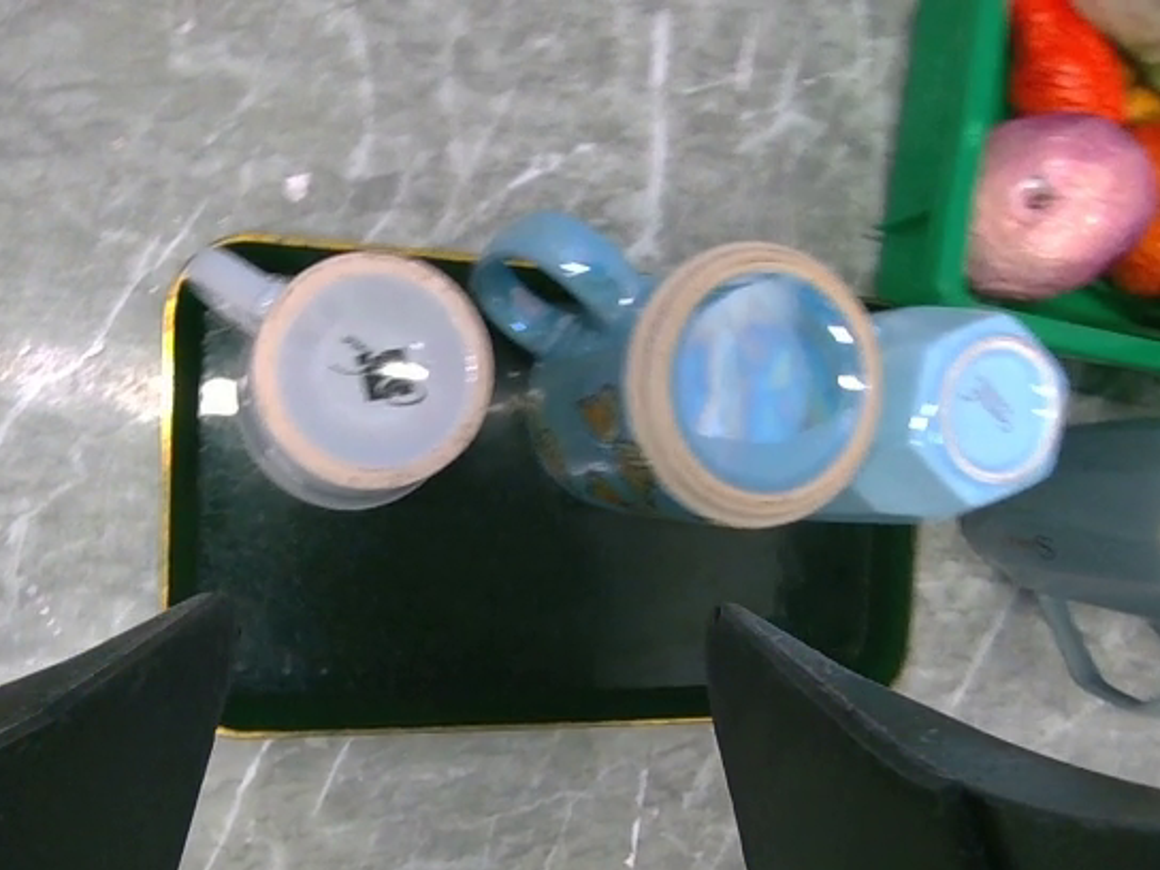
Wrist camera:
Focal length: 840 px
**Question:** After the grey-white cup at (367,363) and the blue cup at (709,393) trade places, the grey-white cup at (367,363) ends up on which side of where it started in the image, left or right?
**Answer:** right

**Question:** If this photo were mirrored horizontally, would the blue cup at (709,393) appear to the left or right of the grey-white cup at (367,363)?
**Answer:** left

